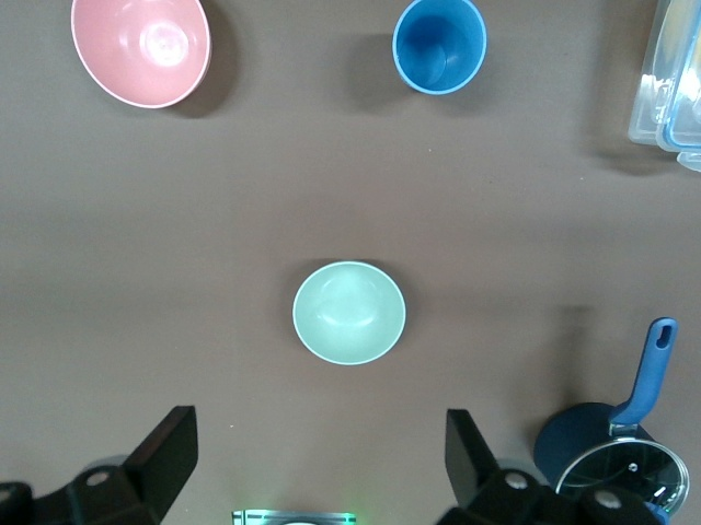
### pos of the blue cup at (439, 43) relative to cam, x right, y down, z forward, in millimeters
(95, -244, 463)

